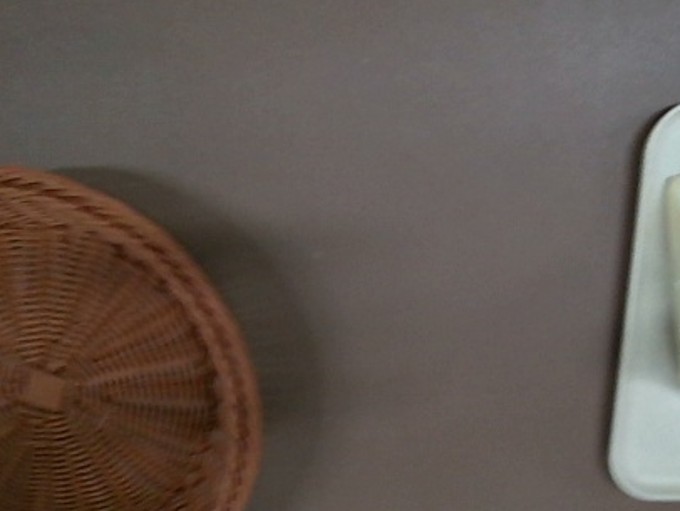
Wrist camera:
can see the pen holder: no
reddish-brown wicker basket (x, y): <24, 381>
